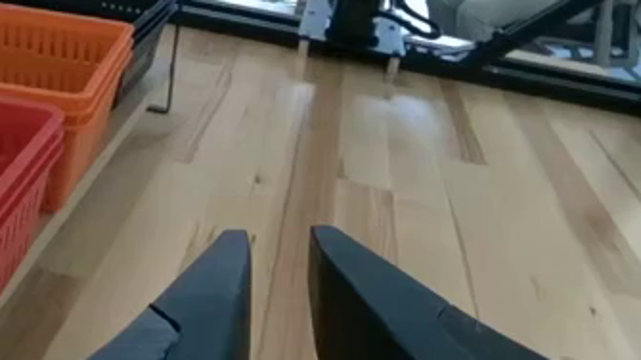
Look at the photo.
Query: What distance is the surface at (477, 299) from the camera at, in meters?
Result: 0.424
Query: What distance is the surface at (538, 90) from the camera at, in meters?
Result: 0.807
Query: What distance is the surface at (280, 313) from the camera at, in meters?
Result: 0.369
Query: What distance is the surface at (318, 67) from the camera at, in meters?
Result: 0.736
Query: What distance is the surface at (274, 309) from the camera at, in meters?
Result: 0.370
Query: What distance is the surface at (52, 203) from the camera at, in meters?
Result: 0.290
